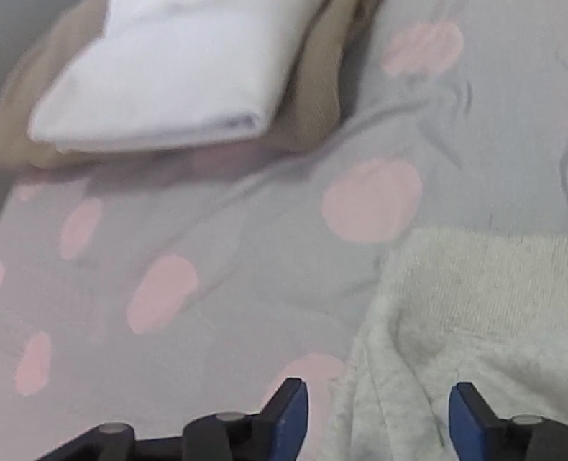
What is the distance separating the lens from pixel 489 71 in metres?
0.380

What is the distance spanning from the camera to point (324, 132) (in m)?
0.397

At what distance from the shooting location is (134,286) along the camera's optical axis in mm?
462

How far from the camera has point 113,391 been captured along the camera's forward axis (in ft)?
1.386

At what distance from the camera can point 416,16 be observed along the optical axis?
1.471ft

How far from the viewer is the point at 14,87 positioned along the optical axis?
0.657 metres

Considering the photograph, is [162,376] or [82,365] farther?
[82,365]

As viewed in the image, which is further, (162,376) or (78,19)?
(78,19)

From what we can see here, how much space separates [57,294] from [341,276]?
12.73 inches

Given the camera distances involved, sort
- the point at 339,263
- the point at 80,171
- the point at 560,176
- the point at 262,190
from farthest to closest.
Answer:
the point at 80,171 → the point at 262,190 → the point at 339,263 → the point at 560,176

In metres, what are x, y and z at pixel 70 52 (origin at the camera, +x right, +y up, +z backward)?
(-0.273, 0.221, -0.611)

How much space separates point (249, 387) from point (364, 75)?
265 mm

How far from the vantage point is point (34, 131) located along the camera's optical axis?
47.3 centimetres

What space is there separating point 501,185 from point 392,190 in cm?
7.7

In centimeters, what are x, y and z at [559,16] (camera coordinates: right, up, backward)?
(21.7, 18.1, -37.6)

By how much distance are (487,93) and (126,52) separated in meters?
0.311

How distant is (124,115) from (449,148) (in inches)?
10.42

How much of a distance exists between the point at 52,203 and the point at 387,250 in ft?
1.421

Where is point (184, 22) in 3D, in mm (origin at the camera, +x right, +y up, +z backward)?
(-89, 174, -428)

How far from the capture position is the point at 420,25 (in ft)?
1.443

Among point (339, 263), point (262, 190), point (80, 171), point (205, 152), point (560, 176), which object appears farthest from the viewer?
point (80, 171)

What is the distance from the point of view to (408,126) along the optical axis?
38.9cm

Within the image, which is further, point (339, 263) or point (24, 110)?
point (24, 110)
